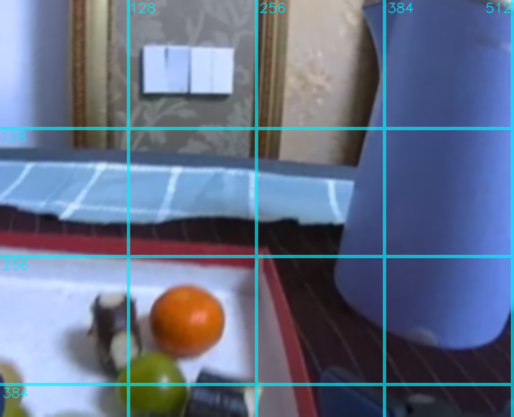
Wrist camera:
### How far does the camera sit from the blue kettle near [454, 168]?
Estimated at 0.276 m.

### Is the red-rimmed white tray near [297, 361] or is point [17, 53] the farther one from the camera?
Point [17, 53] is further.

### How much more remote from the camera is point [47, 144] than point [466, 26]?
It's 0.656 m deeper.

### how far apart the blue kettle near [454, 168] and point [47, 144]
~0.838 m

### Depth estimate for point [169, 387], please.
Roughly 0.200 m.

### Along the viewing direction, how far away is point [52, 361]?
Point [52, 361] sits about 0.237 m away.

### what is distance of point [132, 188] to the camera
Looks like 0.506 m.

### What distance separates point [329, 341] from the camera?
Somewhere near 0.295 m.

